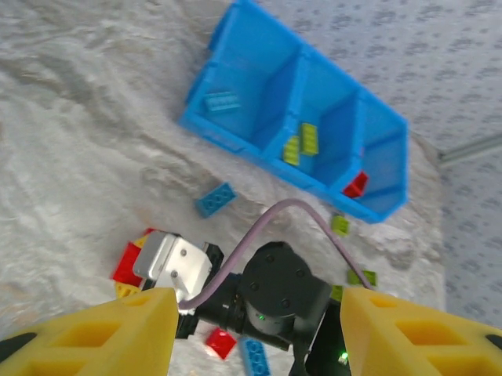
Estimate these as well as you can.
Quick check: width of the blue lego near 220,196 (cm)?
3.1 cm

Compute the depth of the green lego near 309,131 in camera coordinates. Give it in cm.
64.5 cm

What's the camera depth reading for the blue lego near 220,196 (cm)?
49.7 cm

